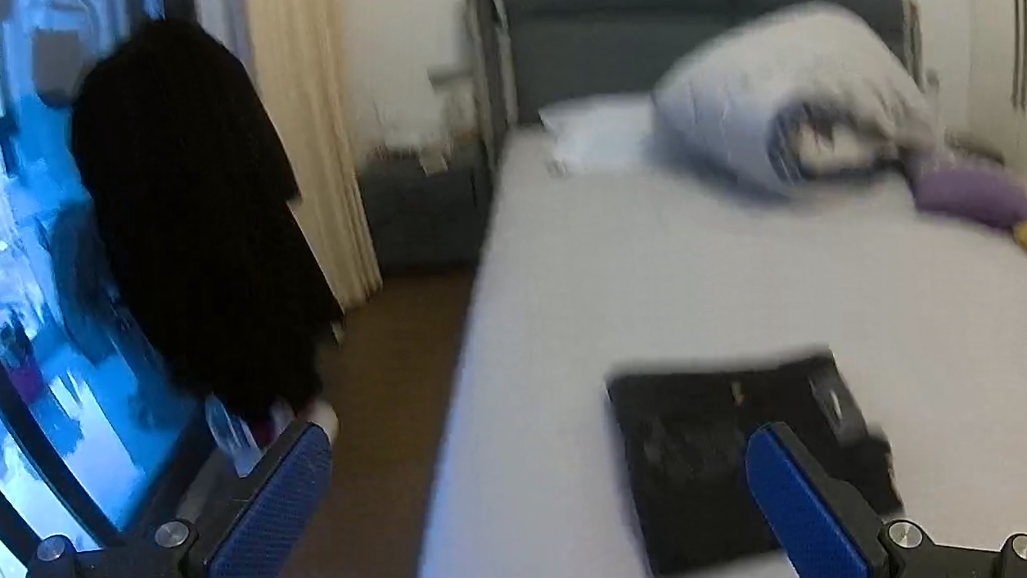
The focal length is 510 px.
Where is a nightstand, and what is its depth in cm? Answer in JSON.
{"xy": [424, 216], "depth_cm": 171.0}
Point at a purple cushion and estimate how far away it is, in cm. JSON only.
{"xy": [952, 194], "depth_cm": 89.0}
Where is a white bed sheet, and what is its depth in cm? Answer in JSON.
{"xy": [596, 279], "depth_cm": 78.0}
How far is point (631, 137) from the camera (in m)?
1.41
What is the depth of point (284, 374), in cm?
88.2
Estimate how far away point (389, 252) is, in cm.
176.7
